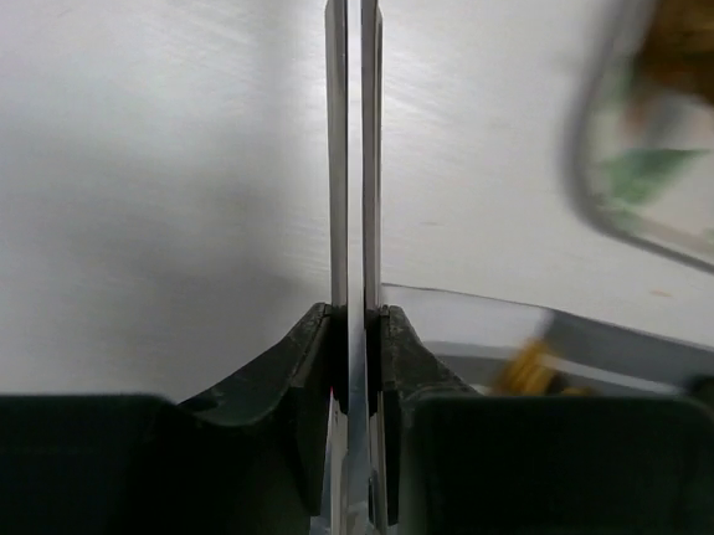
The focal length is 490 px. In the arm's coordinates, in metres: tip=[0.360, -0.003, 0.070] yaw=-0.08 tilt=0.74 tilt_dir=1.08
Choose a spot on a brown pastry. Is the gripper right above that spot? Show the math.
Brown pastry: at (712, 49)
Going straight down, the gripper lands at: (318, 275)
Error right in the image ≈ 0.136 m
Error up in the image ≈ 0.085 m
Image right, in the arm's axes = (cos(yaw), sin(yaw)) = (cos(-0.08), sin(-0.08)) = (0.997, -0.080)
Image up, in the arm's axes = (-sin(yaw), cos(yaw)) = (0.080, 0.997)
Move = error right × image right + error up × image up = 0.136 × (0.997, -0.080) + 0.085 × (0.080, 0.997) = (0.142, 0.074) m
New position = tip + move = (0.360, -0.003) + (0.142, 0.074) = (0.502, 0.071) m
Distance to move = √(0.142² + 0.074²) = 0.160 m
Lined up (within 0.02 m)? 0.160 ≥ 0.02, so no
